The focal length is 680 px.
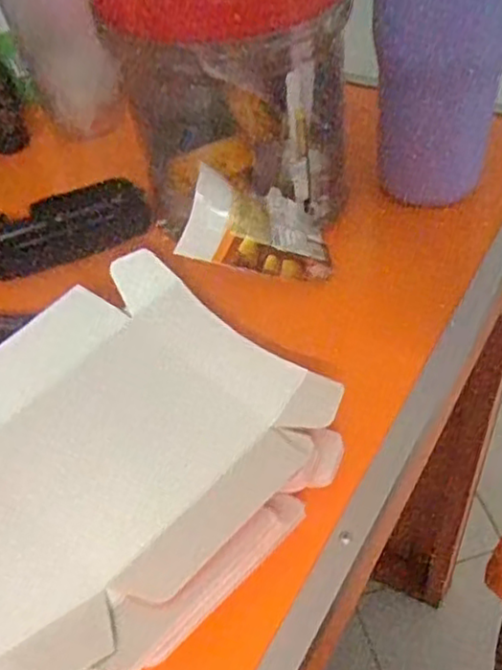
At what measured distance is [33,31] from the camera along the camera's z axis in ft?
1.78

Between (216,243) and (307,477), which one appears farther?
(216,243)

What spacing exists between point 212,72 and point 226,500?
0.763ft

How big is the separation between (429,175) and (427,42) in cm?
14.9

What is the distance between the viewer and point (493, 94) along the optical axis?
0.53 metres

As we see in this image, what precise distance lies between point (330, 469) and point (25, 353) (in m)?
0.18

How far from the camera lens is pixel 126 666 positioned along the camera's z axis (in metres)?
0.26

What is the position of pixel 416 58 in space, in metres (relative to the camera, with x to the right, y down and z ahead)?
(0.128, -0.206, 0.528)

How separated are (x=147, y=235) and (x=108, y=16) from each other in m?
0.13

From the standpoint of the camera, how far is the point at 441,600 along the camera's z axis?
1114 millimetres

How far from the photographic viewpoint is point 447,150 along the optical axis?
0.60 metres

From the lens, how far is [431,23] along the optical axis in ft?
1.60

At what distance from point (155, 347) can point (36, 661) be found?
16.8cm

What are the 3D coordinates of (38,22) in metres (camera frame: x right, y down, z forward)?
(-0.152, -0.226, 0.539)

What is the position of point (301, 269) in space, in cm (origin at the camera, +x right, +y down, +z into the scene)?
(3.2, -3.7, 40.7)

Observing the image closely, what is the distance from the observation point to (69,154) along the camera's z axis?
585 mm

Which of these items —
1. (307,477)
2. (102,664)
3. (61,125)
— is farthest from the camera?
(61,125)

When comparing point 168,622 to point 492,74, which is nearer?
point 168,622

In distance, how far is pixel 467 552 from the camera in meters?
1.16

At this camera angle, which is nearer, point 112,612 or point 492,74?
point 112,612

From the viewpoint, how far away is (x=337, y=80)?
41.9cm

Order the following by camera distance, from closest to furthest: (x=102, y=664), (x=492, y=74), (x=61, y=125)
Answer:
(x=102, y=664) < (x=492, y=74) < (x=61, y=125)
